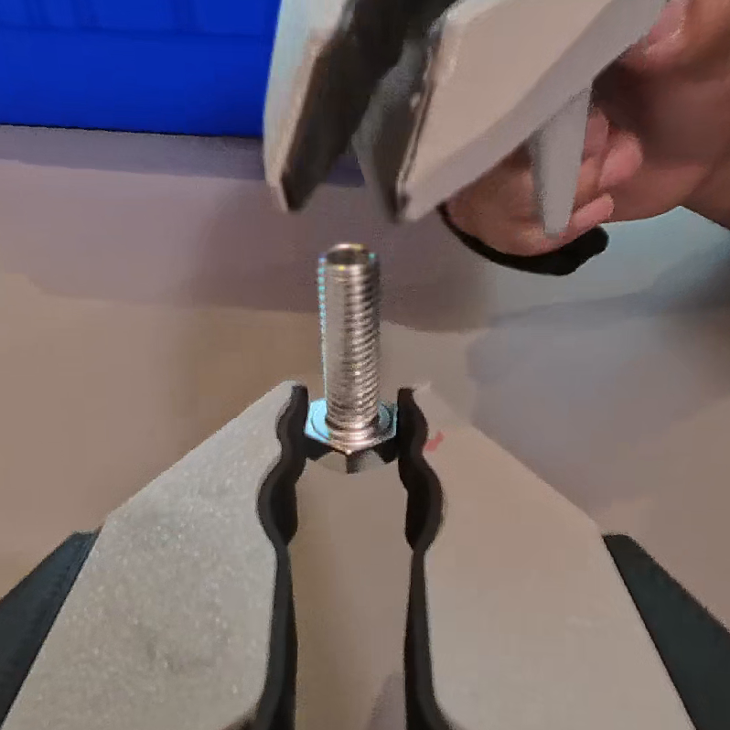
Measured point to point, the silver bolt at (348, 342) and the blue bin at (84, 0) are 303 millimeters apart.
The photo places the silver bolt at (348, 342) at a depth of 119 millimeters.
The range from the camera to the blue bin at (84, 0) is 350 millimeters.
